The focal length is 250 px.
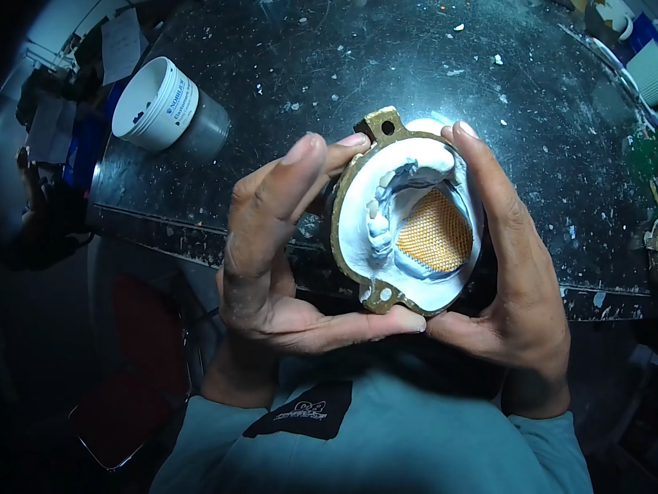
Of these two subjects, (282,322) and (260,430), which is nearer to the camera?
(282,322)

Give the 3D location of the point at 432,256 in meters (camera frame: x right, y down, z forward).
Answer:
(0.060, 0.006, 0.138)

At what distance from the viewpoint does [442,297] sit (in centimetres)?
14.2

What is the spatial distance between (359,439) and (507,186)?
22.1 cm

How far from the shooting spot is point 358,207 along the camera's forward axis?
0.349ft

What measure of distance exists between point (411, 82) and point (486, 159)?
0.130 metres

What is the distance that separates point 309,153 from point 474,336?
0.464 ft

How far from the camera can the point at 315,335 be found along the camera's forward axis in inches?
5.40

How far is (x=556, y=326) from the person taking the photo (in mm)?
104

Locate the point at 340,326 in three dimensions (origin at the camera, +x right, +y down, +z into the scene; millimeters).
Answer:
(6, 44, 136)

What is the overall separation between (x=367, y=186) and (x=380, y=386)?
0.799 ft

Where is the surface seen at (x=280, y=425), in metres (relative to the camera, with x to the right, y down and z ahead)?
(-0.055, 0.181, 0.207)

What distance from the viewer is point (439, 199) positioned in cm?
13.7

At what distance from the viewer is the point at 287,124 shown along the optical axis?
196 millimetres

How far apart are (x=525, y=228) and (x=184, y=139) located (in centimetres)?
29.9

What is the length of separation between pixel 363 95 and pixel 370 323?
0.580ft

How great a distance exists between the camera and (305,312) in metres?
0.144

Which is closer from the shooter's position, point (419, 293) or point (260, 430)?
point (419, 293)

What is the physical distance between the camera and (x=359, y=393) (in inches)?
9.70

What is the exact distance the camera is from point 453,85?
0.555 feet
